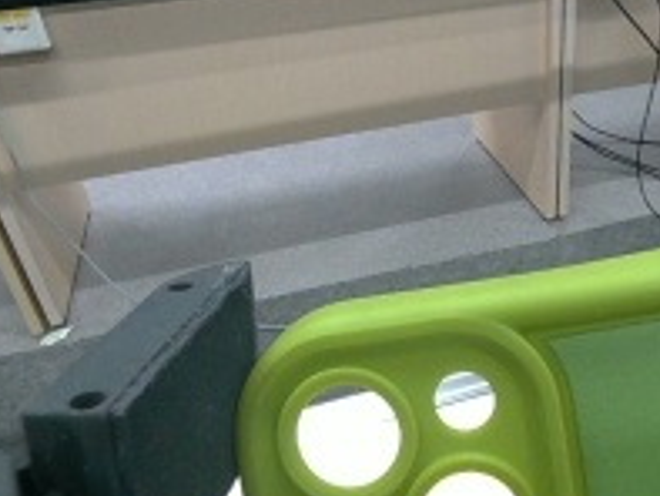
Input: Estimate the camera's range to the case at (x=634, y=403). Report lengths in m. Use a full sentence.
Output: In this image, the depth of the case at (x=634, y=403) is roughly 0.08 metres.
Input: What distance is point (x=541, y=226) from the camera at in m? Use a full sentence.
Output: In camera coordinates, point (x=541, y=226) has a depth of 1.75 metres.
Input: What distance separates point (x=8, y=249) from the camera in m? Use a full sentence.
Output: Looking through the camera, point (x=8, y=249) is about 1.57 metres away.
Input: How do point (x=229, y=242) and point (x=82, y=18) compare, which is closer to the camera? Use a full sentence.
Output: Comparing point (x=229, y=242) with point (x=82, y=18), the nearer to the camera is point (x=82, y=18).
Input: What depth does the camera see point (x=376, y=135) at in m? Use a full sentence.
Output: The depth of point (x=376, y=135) is 2.36 metres.
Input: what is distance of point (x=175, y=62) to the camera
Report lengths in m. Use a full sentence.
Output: From where the picture was taken, point (x=175, y=62) is about 1.47 metres away.
